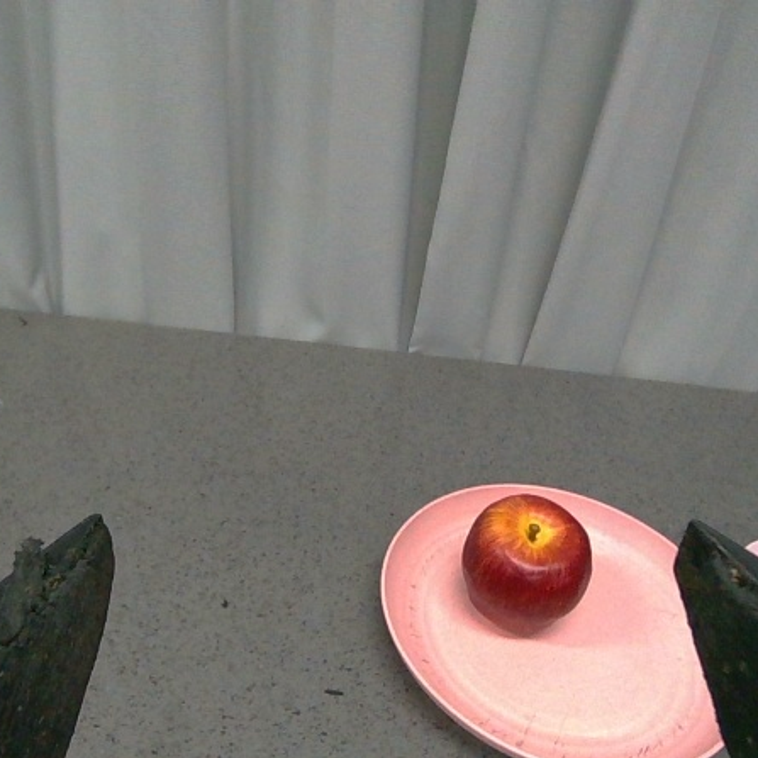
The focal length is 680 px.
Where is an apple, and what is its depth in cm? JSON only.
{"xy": [524, 550], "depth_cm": 40.6}
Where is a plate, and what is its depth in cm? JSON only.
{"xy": [601, 696], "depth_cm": 40.2}
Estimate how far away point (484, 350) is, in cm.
75.6
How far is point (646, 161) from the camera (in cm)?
61.4
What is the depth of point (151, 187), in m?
0.699
